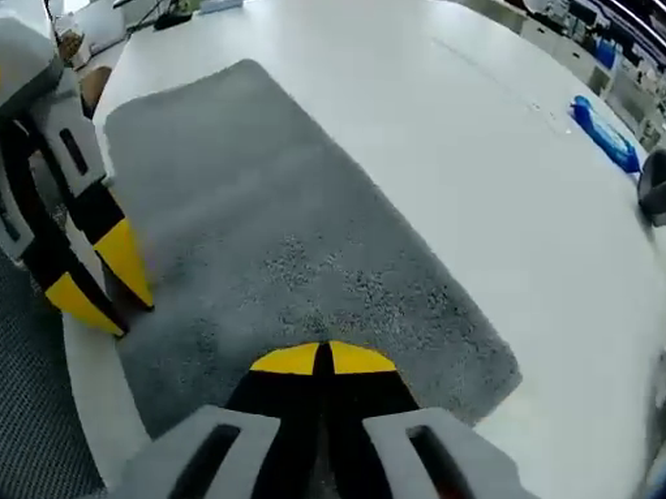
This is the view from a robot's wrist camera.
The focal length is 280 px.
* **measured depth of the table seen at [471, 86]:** 28.2cm
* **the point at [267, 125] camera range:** 20.6cm
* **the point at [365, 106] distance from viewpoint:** 23.2cm
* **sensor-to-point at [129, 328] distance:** 12.2cm
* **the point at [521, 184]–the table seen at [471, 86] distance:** 17.3cm
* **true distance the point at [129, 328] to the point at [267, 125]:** 18.4cm
